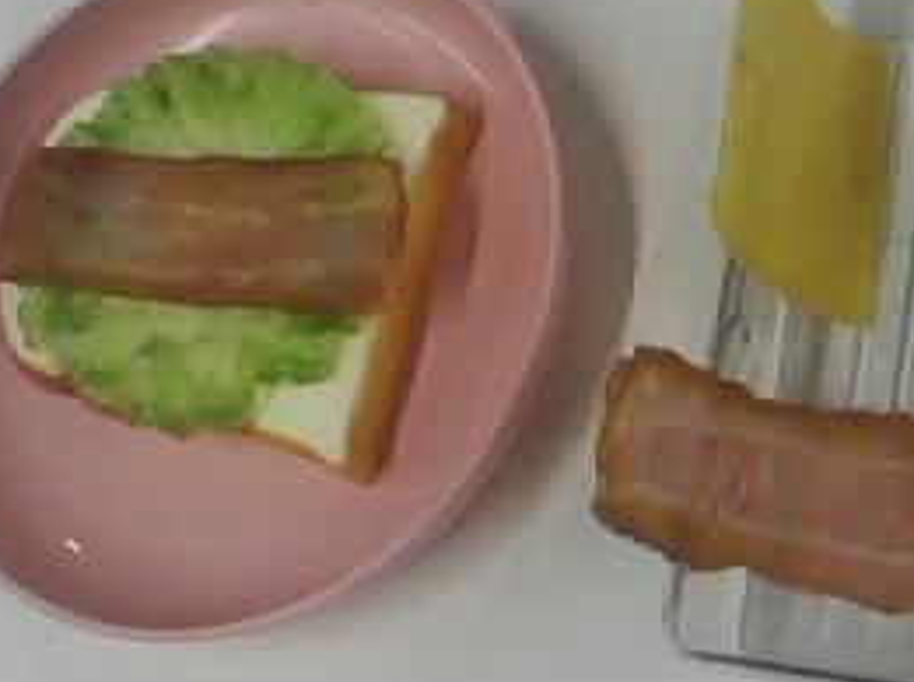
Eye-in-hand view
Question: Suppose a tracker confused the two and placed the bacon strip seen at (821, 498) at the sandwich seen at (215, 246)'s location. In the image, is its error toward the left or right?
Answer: left

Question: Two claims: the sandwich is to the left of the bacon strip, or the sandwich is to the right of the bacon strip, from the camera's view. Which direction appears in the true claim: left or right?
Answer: left

